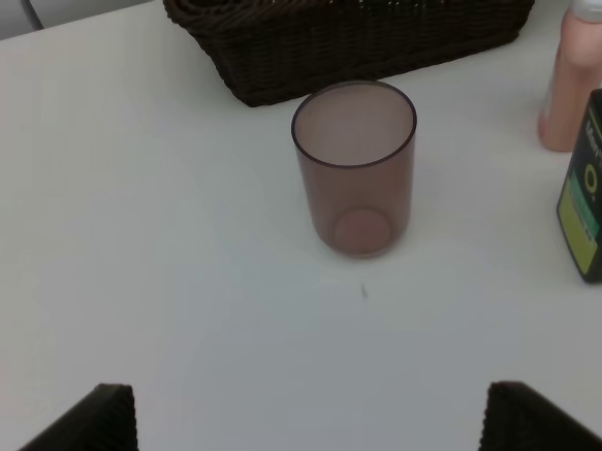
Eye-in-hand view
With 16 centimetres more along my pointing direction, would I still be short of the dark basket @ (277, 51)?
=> Yes
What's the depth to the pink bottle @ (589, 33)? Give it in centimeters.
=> About 36 centimetres
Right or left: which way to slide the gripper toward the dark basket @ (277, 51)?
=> Left
